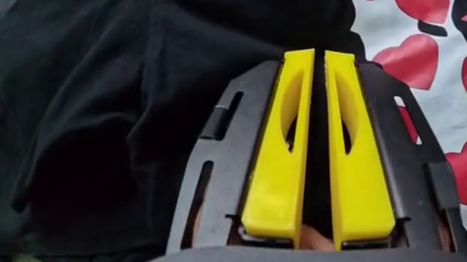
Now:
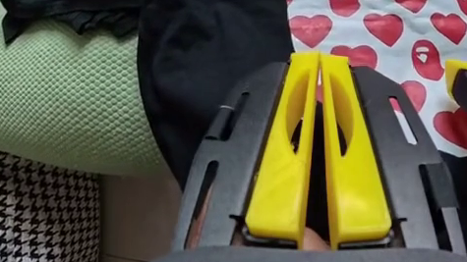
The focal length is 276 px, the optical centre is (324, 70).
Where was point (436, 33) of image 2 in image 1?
out of view
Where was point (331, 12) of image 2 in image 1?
out of view
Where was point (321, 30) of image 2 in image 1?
out of view
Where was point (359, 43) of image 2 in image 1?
out of view
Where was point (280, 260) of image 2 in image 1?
on the gripper
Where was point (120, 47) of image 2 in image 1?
out of view
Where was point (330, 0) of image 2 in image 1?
out of view
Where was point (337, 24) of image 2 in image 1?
out of view
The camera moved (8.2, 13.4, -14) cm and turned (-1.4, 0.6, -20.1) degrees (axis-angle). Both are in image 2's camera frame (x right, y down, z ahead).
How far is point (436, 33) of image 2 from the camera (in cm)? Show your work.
In image 1: out of view, so can't triangulate
Estimated depth ≈ 30.7 cm
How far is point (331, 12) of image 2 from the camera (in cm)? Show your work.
In image 1: out of view, so can't triangulate
Estimated depth ≈ 30.8 cm
